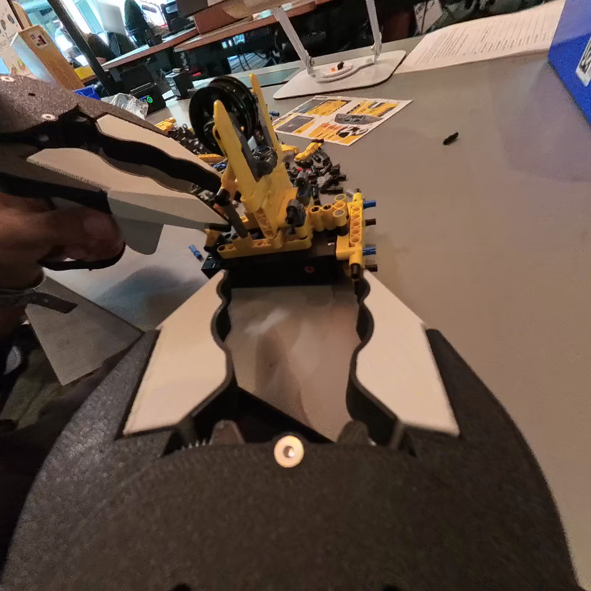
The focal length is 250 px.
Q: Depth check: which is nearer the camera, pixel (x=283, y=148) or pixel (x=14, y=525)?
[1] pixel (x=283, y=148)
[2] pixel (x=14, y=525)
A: [2] pixel (x=14, y=525)
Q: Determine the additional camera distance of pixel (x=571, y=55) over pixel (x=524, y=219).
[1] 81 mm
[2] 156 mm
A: [1] 81 mm
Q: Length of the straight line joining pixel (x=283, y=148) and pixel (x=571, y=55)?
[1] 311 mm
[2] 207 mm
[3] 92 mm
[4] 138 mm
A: [1] 311 mm
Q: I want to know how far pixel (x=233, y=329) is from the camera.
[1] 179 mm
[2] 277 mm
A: [1] 179 mm
